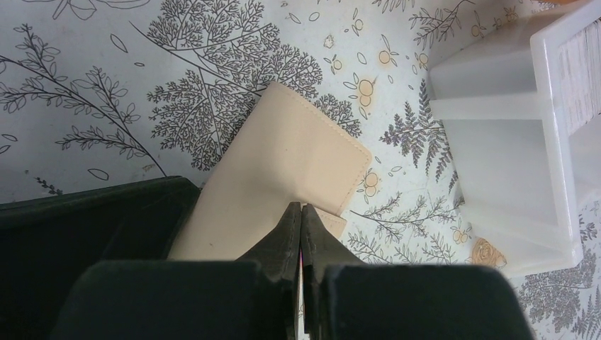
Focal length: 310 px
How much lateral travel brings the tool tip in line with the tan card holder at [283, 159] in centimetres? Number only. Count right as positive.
-0.9
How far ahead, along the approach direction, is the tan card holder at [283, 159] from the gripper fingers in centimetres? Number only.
2.2
